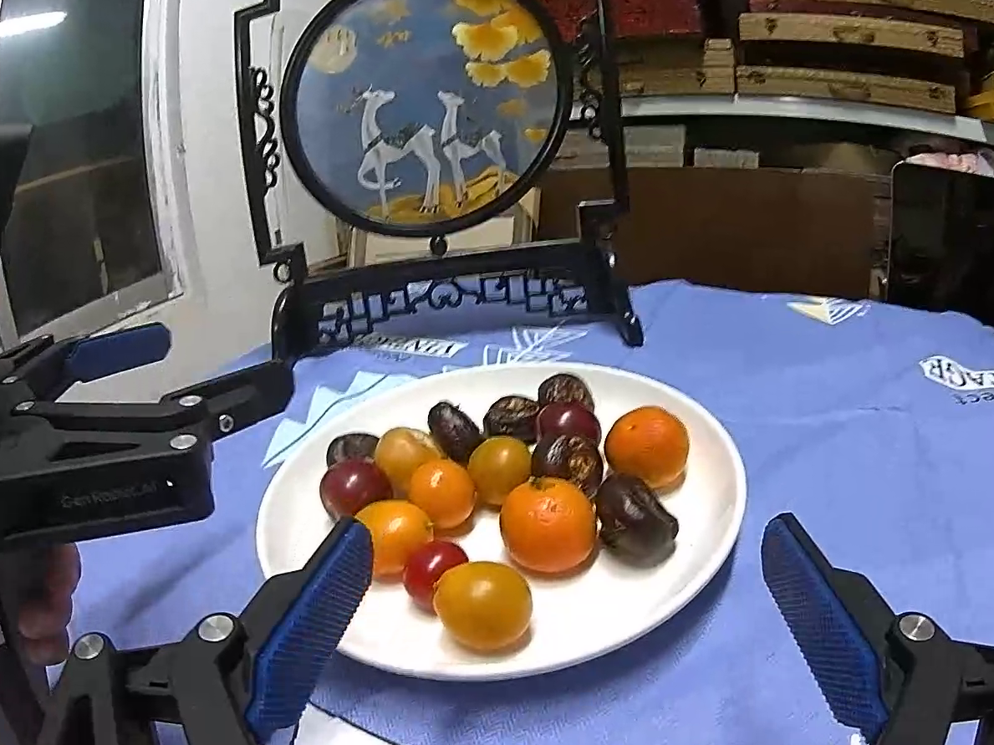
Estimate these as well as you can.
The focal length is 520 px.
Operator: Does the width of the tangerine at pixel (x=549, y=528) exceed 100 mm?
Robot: nope
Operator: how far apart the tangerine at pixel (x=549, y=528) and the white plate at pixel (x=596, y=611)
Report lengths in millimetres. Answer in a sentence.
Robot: A straight line from the tangerine at pixel (x=549, y=528) to the white plate at pixel (x=596, y=611) would be 41 mm long.
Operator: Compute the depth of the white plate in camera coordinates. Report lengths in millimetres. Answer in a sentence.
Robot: The white plate appears at a camera distance of 202 mm.
